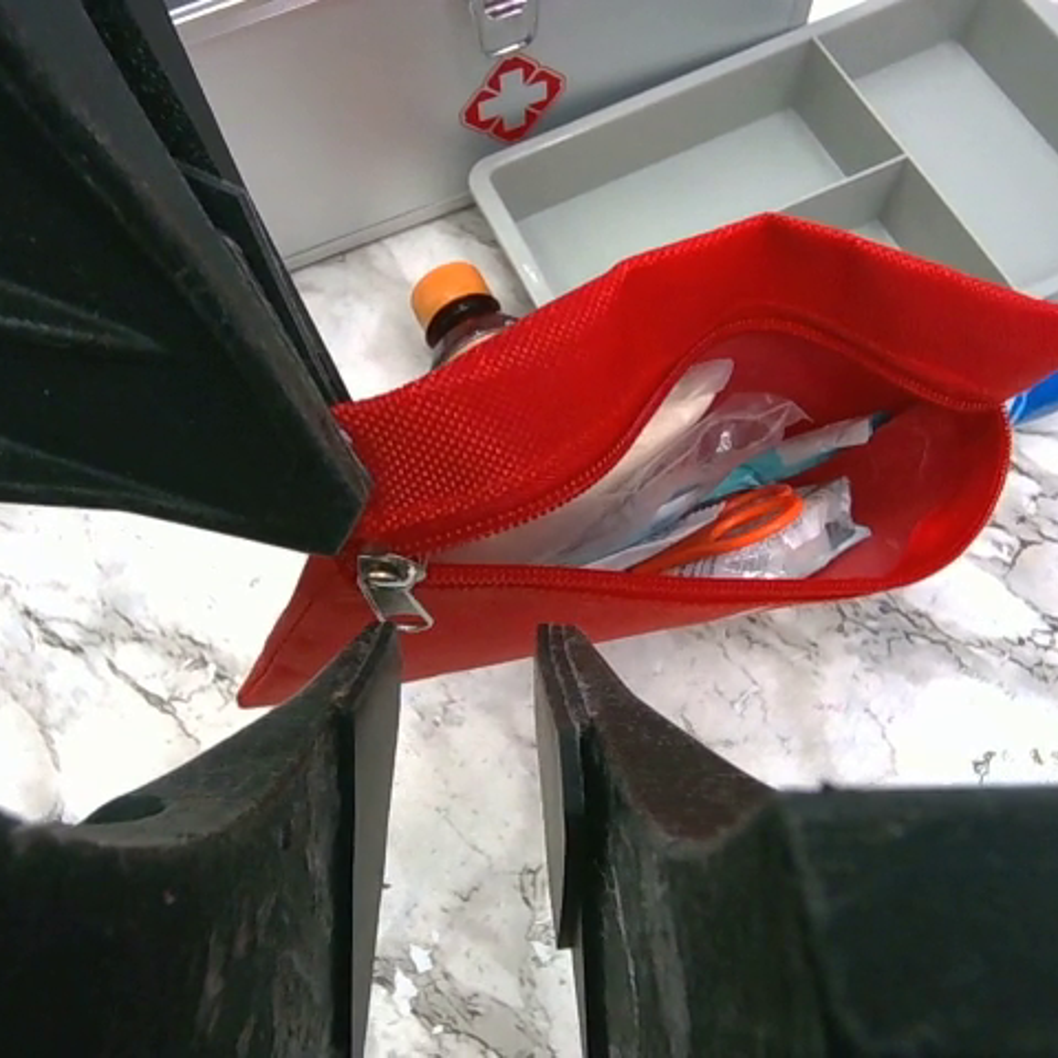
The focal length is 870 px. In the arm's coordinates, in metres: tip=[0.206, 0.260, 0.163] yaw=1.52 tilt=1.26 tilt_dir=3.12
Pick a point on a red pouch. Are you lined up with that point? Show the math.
Red pouch: at (834, 320)
Where the gripper would land if lowered vertically: (471, 650)
Error right in the picture ≈ 0.075 m
Error up in the picture ≈ 0.067 m
Picture right, in the arm's axes = (cos(yaw), sin(yaw)) = (cos(1.52), sin(1.52)) = (0.051, 0.999)
Picture up, in the arm's axes = (-sin(yaw), cos(yaw)) = (-0.999, 0.051)
Move = error right * picture right + error up * picture up = 0.075 * (0.051, 0.999) + 0.067 * (-0.999, 0.051) = (-0.063, 0.078) m
New position = tip + move = (0.206, 0.260) + (-0.063, 0.078) = (0.143, 0.338) m
Length of the move = sqrt((-0.063)^2 + 0.078^2) = 0.100 m
Lined up (within 0.02 m)? 0.100 >= 0.02, so no
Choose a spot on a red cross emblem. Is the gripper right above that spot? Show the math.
Red cross emblem: at (519, 89)
Where the gripper would land if lowered vertically: (471, 650)
Error right in the picture ≈ 0.008 m
Error up in the picture ≈ 0.227 m
Picture right, in the arm's axes = (cos(yaw), sin(yaw)) = (cos(1.52), sin(1.52)) = (0.051, 0.999)
Picture up, in the arm's axes = (-sin(yaw), cos(yaw)) = (-0.999, 0.051)
Move = error right * picture right + error up * picture up = 0.008 * (0.051, 0.999) + 0.227 * (-0.999, 0.051) = (-0.226, 0.020) m
New position = tip + move = (0.206, 0.260) + (-0.226, 0.020) = (-0.020, 0.280) m
Length of the move = sqrt((-0.226)^2 + 0.020^2) = 0.227 m
Lined up (within 0.02 m)? 0.227 >= 0.02, so no
